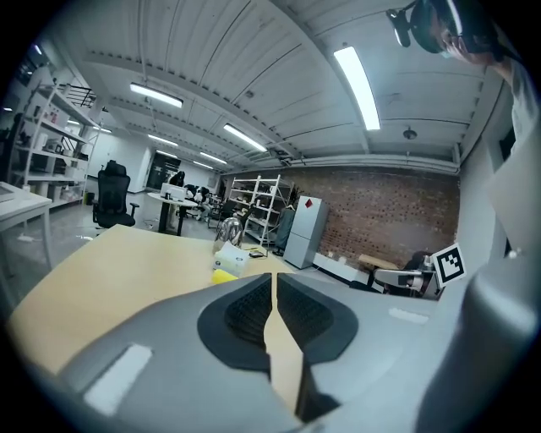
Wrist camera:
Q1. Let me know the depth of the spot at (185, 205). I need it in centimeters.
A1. about 188.8 centimeters

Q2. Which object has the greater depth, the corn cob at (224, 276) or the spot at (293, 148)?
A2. the spot at (293, 148)

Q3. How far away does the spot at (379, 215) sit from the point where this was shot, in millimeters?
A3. about 2056 millimeters

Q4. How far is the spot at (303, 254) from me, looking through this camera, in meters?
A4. about 2.455 meters

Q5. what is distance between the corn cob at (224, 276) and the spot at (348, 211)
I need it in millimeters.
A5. about 2769 millimeters

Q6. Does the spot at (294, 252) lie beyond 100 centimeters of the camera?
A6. yep

